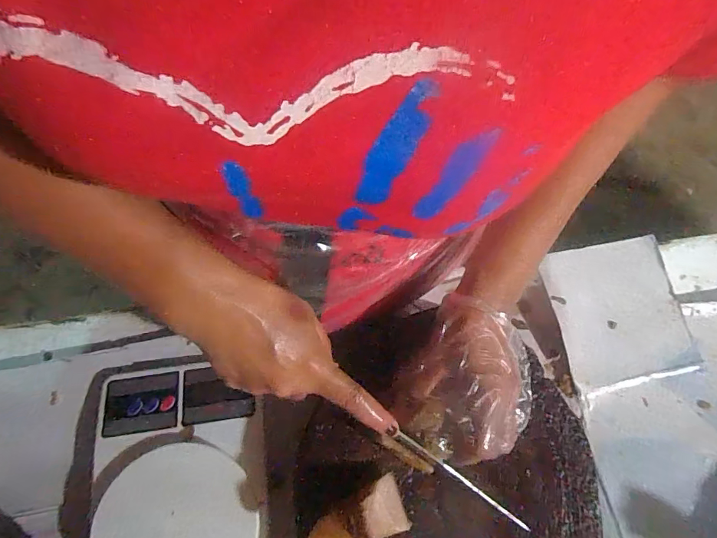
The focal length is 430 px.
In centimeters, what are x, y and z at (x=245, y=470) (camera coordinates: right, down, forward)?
(-10.2, 18.1, 36.9)

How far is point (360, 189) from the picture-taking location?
0.183 metres

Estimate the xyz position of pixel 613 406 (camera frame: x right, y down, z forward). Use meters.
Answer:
(0.257, 0.140, 0.421)

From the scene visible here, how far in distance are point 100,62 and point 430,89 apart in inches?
4.29

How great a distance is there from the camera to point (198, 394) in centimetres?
40.6

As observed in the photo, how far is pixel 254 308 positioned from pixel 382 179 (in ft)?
0.447

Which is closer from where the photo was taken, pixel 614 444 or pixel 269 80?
pixel 269 80

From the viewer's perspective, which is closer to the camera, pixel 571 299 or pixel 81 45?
pixel 81 45

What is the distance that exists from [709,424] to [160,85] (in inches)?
20.78

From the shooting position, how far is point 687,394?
419mm

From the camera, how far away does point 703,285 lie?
1.543ft

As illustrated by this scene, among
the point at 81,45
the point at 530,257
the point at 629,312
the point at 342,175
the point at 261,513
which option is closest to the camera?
the point at 81,45

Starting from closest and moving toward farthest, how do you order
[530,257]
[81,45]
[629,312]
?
[81,45] → [530,257] → [629,312]

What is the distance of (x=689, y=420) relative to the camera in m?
0.410

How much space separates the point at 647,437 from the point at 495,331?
0.238 meters

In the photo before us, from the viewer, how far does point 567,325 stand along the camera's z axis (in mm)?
442

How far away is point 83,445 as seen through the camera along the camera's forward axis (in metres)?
0.400

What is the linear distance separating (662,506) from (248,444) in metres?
0.394

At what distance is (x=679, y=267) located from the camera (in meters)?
0.479

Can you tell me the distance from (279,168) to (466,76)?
7.8 centimetres

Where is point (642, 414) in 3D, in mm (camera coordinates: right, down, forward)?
(284, 146, 417)

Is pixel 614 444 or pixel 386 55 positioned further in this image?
pixel 614 444

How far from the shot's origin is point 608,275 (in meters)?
0.462
